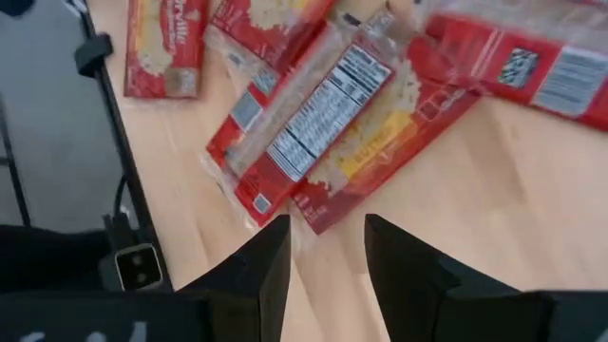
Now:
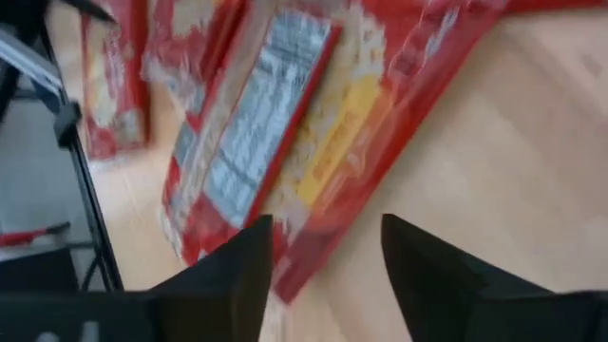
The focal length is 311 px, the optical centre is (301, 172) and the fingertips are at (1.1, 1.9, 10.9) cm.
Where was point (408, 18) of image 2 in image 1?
[435, 83]
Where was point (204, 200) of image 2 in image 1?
[266, 158]
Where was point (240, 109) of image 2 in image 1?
[311, 104]
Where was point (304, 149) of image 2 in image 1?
[350, 141]
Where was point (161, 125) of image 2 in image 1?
[212, 87]
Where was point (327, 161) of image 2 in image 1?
[366, 152]
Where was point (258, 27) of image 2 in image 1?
[335, 51]
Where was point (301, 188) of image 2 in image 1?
[344, 165]
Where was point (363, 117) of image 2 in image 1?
[397, 132]
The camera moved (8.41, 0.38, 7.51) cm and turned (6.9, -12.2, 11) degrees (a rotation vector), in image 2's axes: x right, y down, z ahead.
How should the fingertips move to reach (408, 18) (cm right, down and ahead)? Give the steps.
Same point in image 1: (435, 83)
Lens distortion: small
With the camera's turn undone = (435, 83) rotated by (-6.9, 12.2, -11) degrees = (497, 82)
Parallax in x = 497 − 408 = 89 px
Pixels from centre = 497 − 301 = 196 px
Depth = (focal length × move right − pixels from centre × move ahead) ÷ parallax = (311 × 8.41 − 196 × 7.51) ÷ 89 = (2615.51 − 1471.96) ÷ 89 = 1143.55 ÷ 89 = 12.8 cm
Right of the camera = (x − centre x) × depth ÷ focal length = (408 − 301) × 12.8 ÷ 311 = 4.4 cm
Down from the camera = (y − centre y) × depth ÷ focal length = (18 − 172) × 12.8 ÷ 311 = -6.3 cm
From the fingertips = (right, down, depth) − fingertips = (4.4, -6.3, 12.8) − (1.1, 1.9, 10.9) = (3.3, -8.2, 1.9) cm
Would closing now pinch that exact spot? no
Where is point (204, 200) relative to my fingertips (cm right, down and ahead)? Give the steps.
Same point in image 1: (266, 158)
Lens distortion: small
With the camera's turn undone = (266, 158) rotated by (-6.9, 12.2, -11) degrees = (334, 196)
Parallax in x = 334 − 204 = 130 px
Pixels from centre = 334 − 301 = 33 px
Depth = (focal length × move right − pixels from centre × move ahead) ÷ parallax = (311 × 8.41 − 33 × 7.51) ÷ 130 = (2615.51 − 247.83) ÷ 130 = 2367.68 ÷ 130 = 18.2 cm
Right of the camera = (x − centre x) × depth ÷ focal length = (204 − 301) × 18.2 ÷ 311 = -5.7 cm
Down from the camera = (y − centre y) × depth ÷ focal length = (200 − 172) × 18.2 ÷ 311 = 1.6 cm
From the fingertips = (right, down, depth) − fingertips = (-5.7, 1.6, 18.2) − (1.1, 1.9, 10.9) = (-6.8, -0.3, 7.3) cm
Would closing now pinch that exact spot? no
